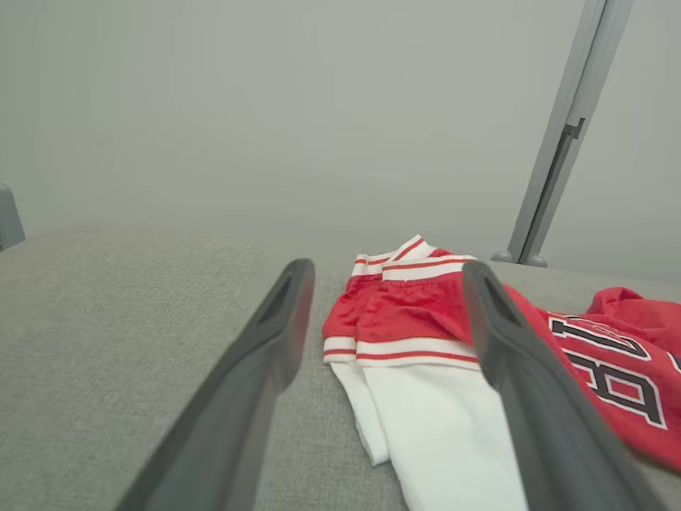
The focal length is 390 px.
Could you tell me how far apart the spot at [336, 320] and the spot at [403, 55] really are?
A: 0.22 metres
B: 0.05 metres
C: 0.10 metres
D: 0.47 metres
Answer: D
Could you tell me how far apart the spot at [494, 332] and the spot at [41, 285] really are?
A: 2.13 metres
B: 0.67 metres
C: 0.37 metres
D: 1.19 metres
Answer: C
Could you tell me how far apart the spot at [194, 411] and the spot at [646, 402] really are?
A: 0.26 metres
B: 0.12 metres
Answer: A
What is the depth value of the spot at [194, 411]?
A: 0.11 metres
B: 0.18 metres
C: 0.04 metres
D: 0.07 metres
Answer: D
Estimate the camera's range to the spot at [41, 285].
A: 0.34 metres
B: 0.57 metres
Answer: A
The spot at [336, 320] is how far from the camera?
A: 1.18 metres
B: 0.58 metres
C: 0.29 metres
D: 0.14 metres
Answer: C
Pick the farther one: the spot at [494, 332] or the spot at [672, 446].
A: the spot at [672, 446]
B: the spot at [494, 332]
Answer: A
